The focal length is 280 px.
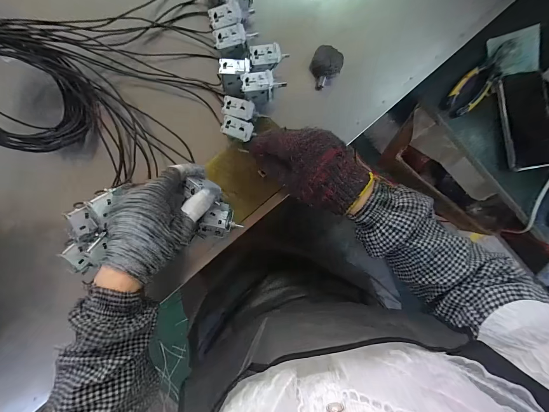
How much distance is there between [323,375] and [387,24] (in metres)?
0.49

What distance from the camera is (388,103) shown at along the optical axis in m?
0.42

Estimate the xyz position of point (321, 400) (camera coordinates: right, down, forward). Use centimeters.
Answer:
(3.5, 14.5, 20.7)

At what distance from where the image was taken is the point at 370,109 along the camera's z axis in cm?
42.2

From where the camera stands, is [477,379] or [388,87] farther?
[388,87]

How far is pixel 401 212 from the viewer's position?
0.30 meters

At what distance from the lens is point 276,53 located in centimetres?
35.2

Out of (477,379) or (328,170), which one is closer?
(477,379)

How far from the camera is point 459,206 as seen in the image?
588 mm

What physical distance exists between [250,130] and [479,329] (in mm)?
325

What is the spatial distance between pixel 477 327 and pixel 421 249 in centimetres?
8.7

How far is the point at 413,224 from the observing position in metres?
0.29

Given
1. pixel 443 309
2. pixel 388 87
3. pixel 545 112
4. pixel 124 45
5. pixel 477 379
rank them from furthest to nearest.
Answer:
pixel 545 112 > pixel 388 87 > pixel 124 45 > pixel 443 309 > pixel 477 379

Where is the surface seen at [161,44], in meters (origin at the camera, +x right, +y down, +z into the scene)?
(-0.162, -0.231, 0.397)

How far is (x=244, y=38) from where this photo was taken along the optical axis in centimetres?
34.8

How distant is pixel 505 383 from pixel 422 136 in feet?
1.71

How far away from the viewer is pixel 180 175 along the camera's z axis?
1.093ft

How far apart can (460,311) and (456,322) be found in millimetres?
12

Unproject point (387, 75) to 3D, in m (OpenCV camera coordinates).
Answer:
(0.175, -0.203, 0.432)

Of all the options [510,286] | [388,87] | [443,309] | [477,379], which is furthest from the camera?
[388,87]

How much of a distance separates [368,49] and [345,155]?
0.23m

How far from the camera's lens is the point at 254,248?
1.613ft

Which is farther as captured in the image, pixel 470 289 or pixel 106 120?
pixel 106 120
